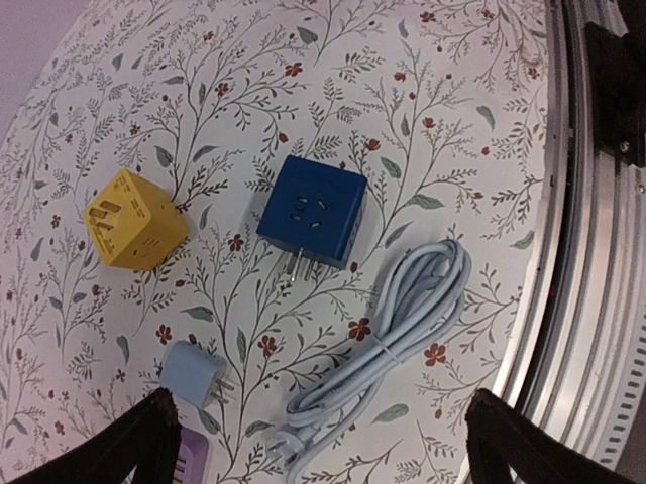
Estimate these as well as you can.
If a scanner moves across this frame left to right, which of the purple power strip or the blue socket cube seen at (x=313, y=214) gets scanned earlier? the purple power strip
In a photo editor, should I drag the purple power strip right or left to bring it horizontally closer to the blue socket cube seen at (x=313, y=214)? right
